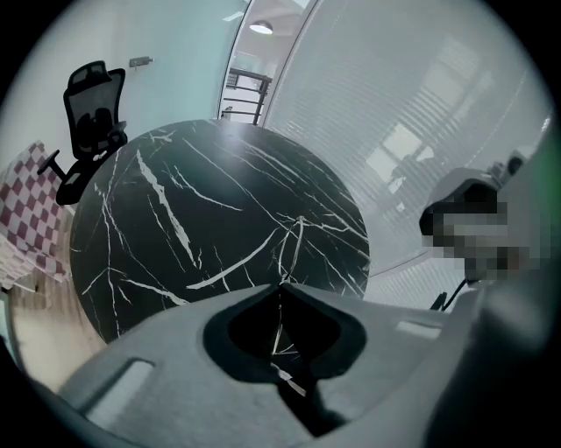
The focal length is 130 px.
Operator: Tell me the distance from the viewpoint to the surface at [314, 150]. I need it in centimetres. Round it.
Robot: Maybe 60 centimetres.
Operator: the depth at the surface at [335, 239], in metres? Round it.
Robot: I'd say 0.31 metres.
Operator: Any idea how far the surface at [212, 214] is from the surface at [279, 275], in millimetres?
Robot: About 159 millimetres apart.
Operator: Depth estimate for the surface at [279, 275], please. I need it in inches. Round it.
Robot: Roughly 8 inches.
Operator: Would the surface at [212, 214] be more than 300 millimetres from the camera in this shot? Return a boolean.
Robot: false
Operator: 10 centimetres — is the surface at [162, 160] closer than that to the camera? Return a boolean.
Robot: false
